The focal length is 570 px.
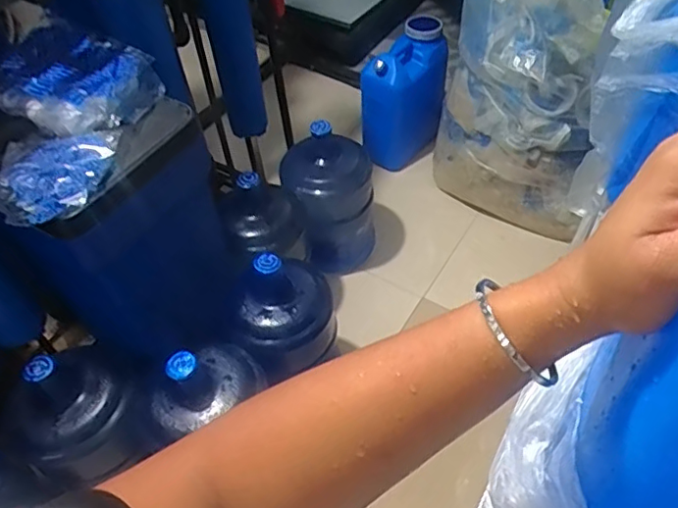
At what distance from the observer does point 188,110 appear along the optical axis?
1.086m

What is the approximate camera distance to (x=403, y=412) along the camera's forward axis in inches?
10.85

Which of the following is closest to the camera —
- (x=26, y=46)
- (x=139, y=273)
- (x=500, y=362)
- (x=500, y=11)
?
(x=500, y=362)

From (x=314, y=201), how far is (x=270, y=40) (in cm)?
44.1

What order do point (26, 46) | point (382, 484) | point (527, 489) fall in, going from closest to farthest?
1. point (382, 484)
2. point (527, 489)
3. point (26, 46)

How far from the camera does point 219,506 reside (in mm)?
283

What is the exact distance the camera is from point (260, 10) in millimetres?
1391

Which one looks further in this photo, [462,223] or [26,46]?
[462,223]

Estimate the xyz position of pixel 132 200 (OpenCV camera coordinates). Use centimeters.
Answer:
(-35.0, -9.1, 99.3)

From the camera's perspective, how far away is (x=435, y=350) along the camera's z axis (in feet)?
0.911

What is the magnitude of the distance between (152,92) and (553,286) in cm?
97.1

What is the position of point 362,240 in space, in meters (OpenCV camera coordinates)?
(0.072, -0.040, 1.730)

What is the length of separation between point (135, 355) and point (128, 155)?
17.98 inches

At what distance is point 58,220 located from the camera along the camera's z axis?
3.041 ft

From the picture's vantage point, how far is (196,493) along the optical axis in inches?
11.15

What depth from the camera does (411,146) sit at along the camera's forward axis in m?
2.048

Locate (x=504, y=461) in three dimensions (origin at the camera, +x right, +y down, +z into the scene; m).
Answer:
(0.109, 0.137, 0.371)

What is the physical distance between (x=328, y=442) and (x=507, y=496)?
5.88 inches

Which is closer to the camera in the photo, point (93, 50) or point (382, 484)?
point (382, 484)

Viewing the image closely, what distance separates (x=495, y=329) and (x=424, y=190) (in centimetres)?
193.0

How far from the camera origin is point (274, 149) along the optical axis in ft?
5.878

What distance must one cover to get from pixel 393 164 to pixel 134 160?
122.2 centimetres

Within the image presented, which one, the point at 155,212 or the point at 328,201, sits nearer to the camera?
the point at 155,212
